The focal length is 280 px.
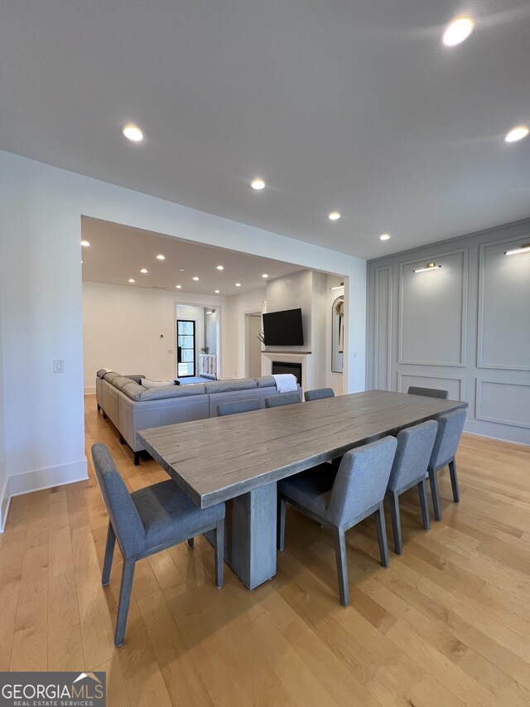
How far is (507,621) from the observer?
4.39 feet

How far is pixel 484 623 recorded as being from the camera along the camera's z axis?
4.33ft

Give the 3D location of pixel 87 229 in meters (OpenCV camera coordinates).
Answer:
(-2.37, -1.66, 3.76)

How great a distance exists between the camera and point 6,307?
2.29 meters

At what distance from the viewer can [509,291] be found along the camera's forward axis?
3.66 metres

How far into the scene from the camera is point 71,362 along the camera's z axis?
8.42 feet

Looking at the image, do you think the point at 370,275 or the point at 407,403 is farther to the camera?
the point at 370,275

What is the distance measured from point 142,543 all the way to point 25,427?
1897mm

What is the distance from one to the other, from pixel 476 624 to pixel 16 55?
11.9 feet

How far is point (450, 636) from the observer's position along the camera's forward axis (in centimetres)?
125

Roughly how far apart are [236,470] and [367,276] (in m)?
5.00

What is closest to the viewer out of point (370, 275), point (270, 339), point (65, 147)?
point (65, 147)

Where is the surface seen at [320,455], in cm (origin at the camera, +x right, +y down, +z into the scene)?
(28, 51, 142)

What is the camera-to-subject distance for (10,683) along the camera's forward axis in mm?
1063

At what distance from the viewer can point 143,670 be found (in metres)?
1.11

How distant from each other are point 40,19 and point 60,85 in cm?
37

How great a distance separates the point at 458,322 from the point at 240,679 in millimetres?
4585

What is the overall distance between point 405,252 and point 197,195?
139 inches

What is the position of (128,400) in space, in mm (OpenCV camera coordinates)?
(-1534, 532, 3180)

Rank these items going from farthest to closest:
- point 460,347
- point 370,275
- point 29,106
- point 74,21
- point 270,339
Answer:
point 270,339 → point 370,275 → point 460,347 → point 29,106 → point 74,21

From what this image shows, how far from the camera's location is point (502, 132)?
6.47 ft

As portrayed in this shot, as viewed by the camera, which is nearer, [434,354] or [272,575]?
[272,575]

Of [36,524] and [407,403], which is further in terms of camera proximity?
[407,403]
